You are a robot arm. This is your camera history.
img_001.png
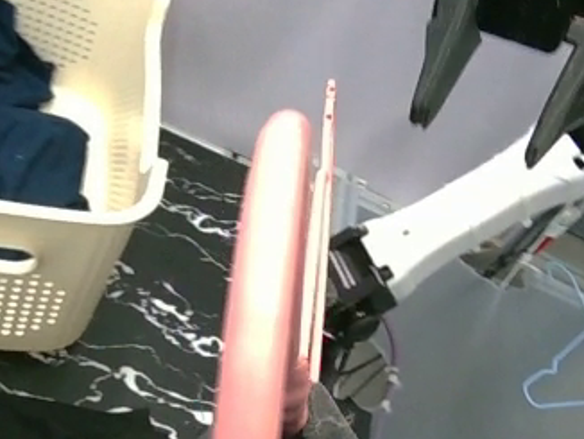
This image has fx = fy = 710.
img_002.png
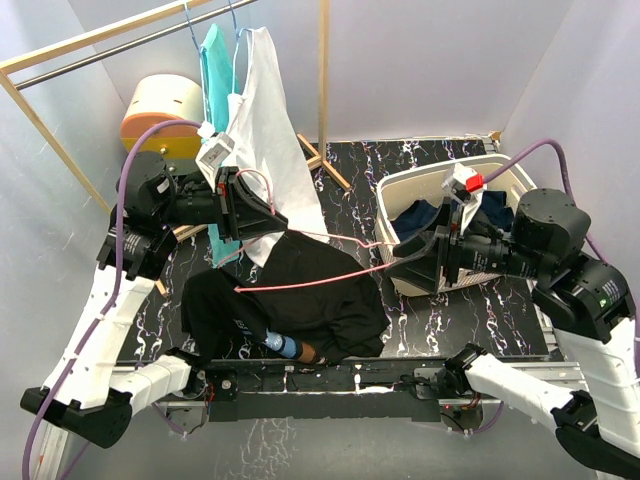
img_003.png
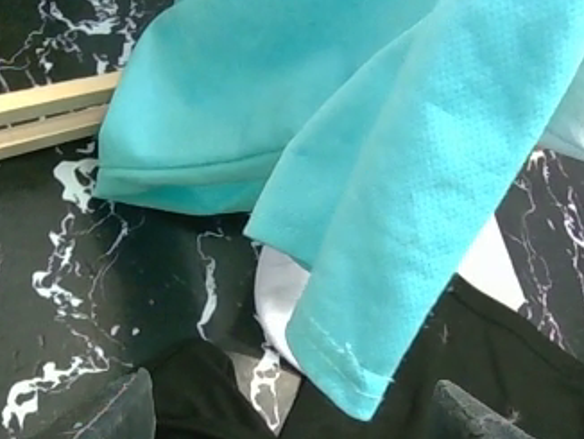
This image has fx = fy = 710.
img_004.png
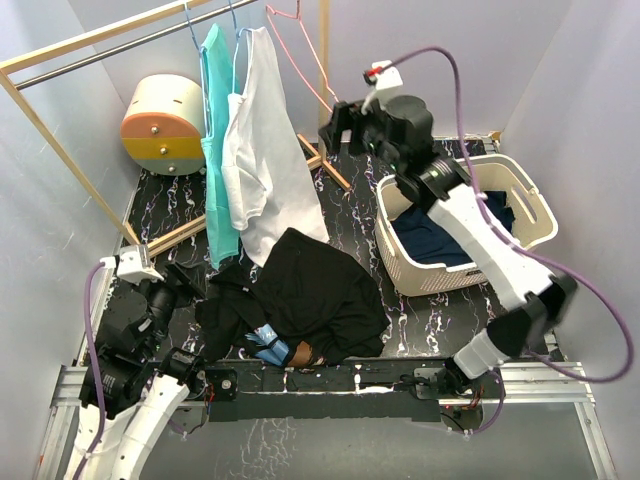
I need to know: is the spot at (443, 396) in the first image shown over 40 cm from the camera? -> Yes
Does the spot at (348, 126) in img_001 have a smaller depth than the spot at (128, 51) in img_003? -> No
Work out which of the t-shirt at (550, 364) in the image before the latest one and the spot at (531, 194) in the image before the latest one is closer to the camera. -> The t-shirt at (550, 364) in the image before the latest one
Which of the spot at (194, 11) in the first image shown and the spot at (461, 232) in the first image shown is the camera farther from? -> The spot at (194, 11) in the first image shown
